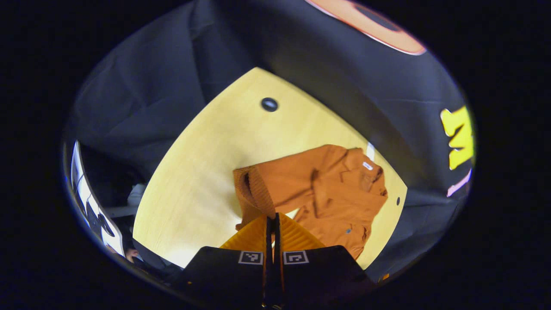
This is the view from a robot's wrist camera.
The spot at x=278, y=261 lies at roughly 2.4 inches from the camera.
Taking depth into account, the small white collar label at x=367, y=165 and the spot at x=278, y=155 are 13.7 inches apart.
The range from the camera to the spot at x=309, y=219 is 12.9 inches.
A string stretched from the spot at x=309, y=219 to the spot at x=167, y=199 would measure 14.5 inches.
